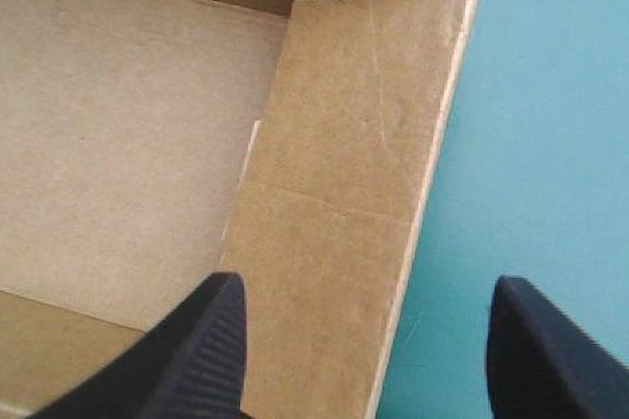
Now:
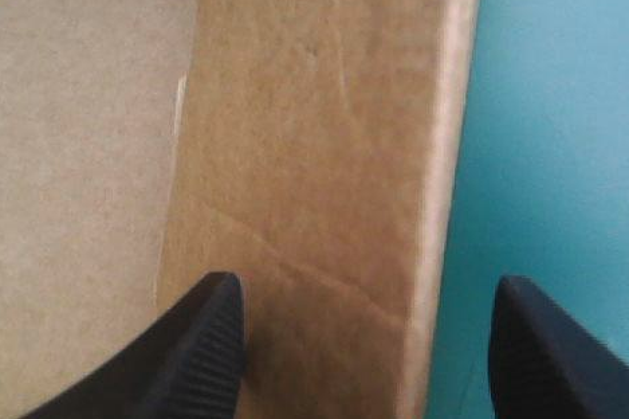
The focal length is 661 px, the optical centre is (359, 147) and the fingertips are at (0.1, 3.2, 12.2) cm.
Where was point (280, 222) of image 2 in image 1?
[338, 193]
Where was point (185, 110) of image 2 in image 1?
[259, 138]
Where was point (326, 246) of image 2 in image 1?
[368, 200]
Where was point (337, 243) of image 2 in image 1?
[375, 199]
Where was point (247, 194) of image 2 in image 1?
[312, 181]
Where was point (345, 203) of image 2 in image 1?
[381, 183]
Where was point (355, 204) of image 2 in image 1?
[387, 183]
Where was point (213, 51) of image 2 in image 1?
[288, 110]
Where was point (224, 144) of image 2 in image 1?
[295, 157]
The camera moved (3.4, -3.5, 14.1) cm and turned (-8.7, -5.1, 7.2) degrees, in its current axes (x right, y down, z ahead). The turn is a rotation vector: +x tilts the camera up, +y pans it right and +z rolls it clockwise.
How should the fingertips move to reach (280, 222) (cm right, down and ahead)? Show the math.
In image 1: (338, 193)
Lens distortion: small
Corrected for the turn = (338, 193) rotated by (8.7, 5.1, -7.2) degrees = (396, 91)
Parallax in y = 91 - 222 = -131 px
Pixels from centre = 91 - 147 = -56 px
Depth = (focal length × move down - pixels from centre × move ahead) / parallax = (661 × (-3.5) - (-56) × 14.1) / (-131) = (-2313.5 - (-789.6)) / (-131) = -1523.9 / (-131) = 11.6 cm
Right of the camera = (x - centre x) × depth / focal length = (280 - 359) × 11.6 / 661 = -1.4 cm
Down from the camera = (y - centre y) × depth / focal length = (222 - 147) × 11.6 / 661 = 1.3 cm
From the fingertips = (right, down, depth) - fingertips = (-1.4, 1.3, 11.6) - (0.1, 3.2, 12.2) = (-1.5, -1.9, -0.6) cm
Is that point where the fingertips would close? no
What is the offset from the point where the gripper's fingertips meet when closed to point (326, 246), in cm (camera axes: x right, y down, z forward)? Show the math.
In image 1: (368, 200)
Lens distortion: small
Corrected for the turn = (368, 200) rotated by (8.7, 5.1, -7.2) degrees = (427, 94)
Parallax in y = 94 - 246 = -152 px
Pixels from centre = 94 - 147 = -53 px
Depth = (focal length × move down - pixels from centre × move ahead) / parallax = (661 × (-3.5) - (-53) × 14.1) / (-152) = (-2313.5 - (-747.3)) / (-152) = -1566.2 / (-152) = 10.3 cm
Right of the camera = (x - centre x) × depth / focal length = (326 - 359) × 10.3 / 661 = -0.5 cm
Down from the camera = (y - centre y) × depth / focal length = (246 - 147) × 10.3 / 661 = 1.5 cm
From the fingertips = (right, down, depth) - fingertips = (-0.5, 1.5, 10.3) - (0.1, 3.2, 12.2) = (-0.6, -1.7, -1.9) cm
Is that point where the fingertips would close? no
